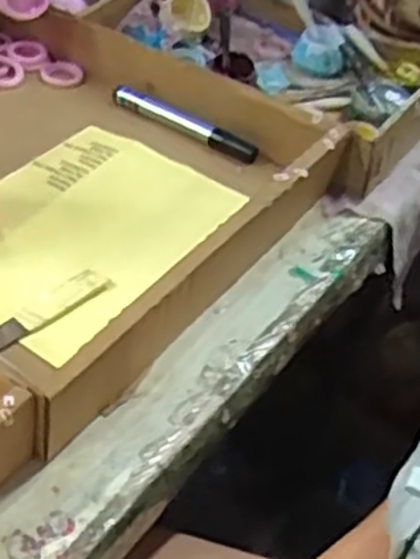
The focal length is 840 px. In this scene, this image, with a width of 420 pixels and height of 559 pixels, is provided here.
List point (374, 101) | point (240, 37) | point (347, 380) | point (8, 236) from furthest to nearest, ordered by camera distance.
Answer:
point (347, 380) → point (240, 37) → point (374, 101) → point (8, 236)

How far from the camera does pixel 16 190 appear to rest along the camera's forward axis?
1.988ft

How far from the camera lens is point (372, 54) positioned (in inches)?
31.64

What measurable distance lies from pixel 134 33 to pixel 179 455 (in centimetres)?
43.1

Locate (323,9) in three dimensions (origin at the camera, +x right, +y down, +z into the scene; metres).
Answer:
(0.105, -0.253, 0.822)

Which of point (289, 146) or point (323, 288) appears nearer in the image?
point (323, 288)

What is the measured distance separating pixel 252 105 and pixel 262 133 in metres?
0.027

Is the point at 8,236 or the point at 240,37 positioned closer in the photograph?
the point at 8,236

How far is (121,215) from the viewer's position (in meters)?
0.592

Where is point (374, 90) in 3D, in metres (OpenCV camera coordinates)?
(0.138, -0.161, 0.750)

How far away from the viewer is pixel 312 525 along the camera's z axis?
107.2 centimetres

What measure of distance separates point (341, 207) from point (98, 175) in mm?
187

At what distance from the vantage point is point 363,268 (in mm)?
649

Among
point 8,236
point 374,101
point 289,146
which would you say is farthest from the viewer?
point 374,101

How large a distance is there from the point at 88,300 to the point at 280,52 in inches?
15.81

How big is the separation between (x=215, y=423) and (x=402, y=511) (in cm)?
17.0

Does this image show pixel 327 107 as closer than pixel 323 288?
No

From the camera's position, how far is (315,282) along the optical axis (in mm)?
592

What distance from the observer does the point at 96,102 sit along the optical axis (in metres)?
0.718

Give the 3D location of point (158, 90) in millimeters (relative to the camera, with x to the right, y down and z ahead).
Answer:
(-44, -156, 705)

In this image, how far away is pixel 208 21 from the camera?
80.9 cm

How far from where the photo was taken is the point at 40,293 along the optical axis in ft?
1.737

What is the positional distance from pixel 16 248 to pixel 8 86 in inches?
8.25
